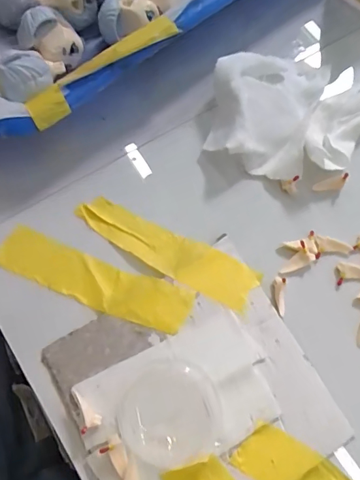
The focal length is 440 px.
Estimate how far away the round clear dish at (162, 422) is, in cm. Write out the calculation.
Edge pixels: (169, 359), (169, 470)
Physical size ≈ 4.2 cm
Size in the image = 470 − 359 = 111 px
Distance from the camera = focal length × physical size / size in the image = 440 × 4.2 / 111 = 16.6 cm
